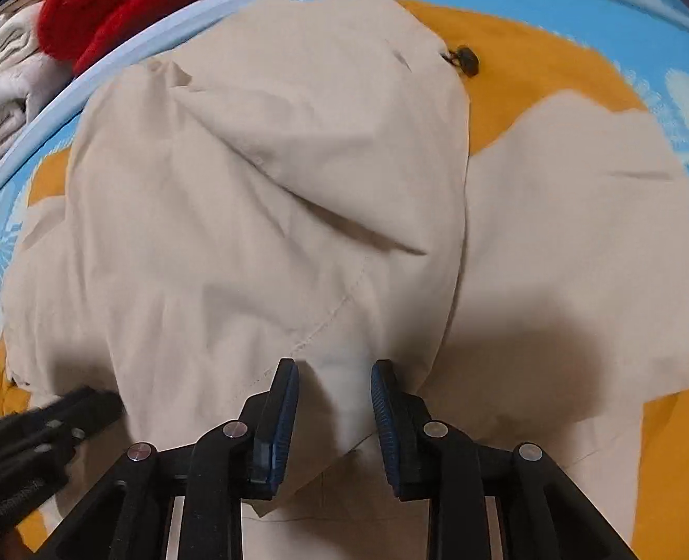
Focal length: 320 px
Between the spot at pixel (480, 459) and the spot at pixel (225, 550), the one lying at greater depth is the spot at pixel (480, 459).
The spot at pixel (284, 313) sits 12.5 cm from the camera.
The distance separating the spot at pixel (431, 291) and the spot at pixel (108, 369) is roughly 18.1 cm.
